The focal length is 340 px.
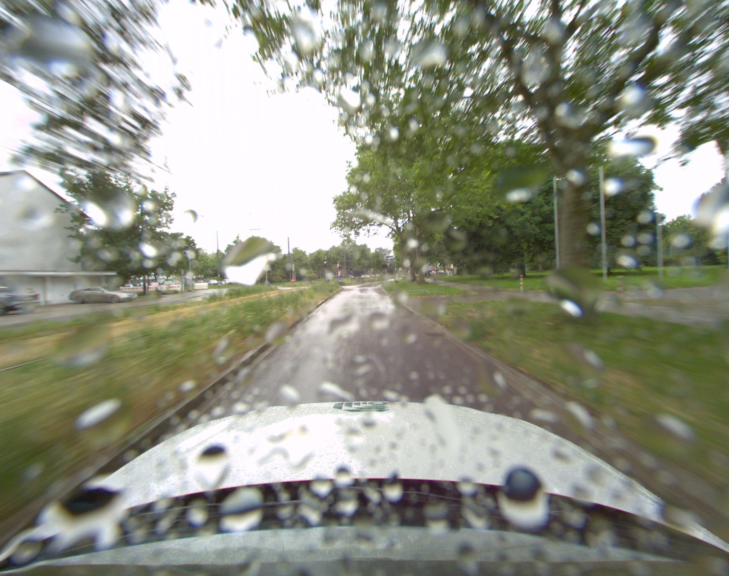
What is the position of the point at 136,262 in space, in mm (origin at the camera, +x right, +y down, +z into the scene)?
(-21528, -2425, 30887)

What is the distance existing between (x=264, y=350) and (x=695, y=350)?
7.40 metres

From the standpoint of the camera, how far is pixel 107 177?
3.88 meters

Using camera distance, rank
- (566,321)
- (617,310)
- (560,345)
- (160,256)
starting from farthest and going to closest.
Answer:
(160,256)
(617,310)
(566,321)
(560,345)

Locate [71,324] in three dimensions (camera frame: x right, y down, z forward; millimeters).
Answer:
(-10846, 1325, 12149)

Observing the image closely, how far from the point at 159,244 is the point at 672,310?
130 ft

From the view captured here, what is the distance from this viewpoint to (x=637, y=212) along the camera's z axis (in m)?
26.5

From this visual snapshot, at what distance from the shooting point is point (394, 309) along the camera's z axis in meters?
14.9

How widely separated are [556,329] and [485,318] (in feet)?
8.41

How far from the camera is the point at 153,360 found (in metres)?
5.12

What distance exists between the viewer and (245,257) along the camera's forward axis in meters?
63.2

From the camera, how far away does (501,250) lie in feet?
109

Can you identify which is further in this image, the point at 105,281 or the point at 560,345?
the point at 105,281

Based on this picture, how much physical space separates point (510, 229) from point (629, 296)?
63.6 ft

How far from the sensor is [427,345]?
7357 mm

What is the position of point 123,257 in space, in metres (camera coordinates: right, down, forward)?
(-23.31, -2.87, 31.70)

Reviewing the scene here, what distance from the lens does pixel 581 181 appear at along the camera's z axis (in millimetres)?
7060

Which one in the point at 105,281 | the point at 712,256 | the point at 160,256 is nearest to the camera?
the point at 105,281

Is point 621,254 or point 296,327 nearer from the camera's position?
point 296,327

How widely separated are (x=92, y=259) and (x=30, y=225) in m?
5.54

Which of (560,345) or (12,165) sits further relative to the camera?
(560,345)

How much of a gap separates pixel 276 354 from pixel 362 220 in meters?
31.9

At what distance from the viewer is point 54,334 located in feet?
35.3
